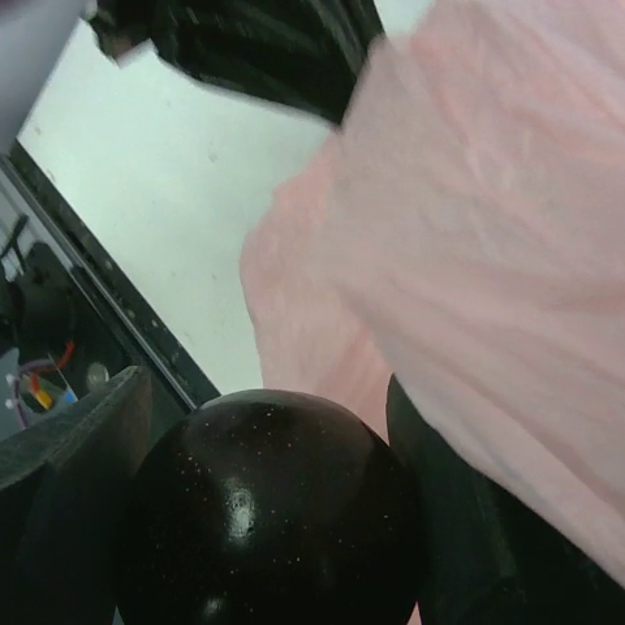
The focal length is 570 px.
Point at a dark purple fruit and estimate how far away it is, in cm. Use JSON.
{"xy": [272, 495], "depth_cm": 9.5}
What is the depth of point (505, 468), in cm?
8.1
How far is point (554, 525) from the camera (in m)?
0.061
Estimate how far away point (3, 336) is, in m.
0.491
